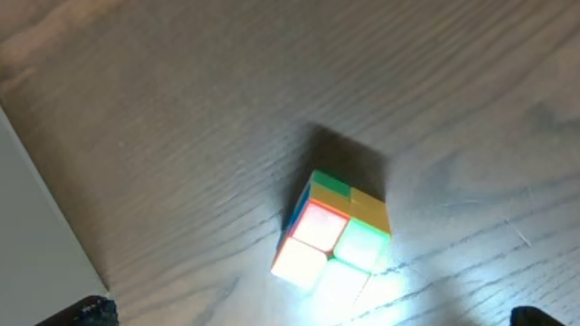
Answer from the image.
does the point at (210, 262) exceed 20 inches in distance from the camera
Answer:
No.
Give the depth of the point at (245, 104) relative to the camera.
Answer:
29.9 centimeters from the camera.
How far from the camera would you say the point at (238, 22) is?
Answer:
About 28.6 centimeters.
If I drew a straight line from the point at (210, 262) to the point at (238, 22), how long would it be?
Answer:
I'd say 15.6 centimeters.
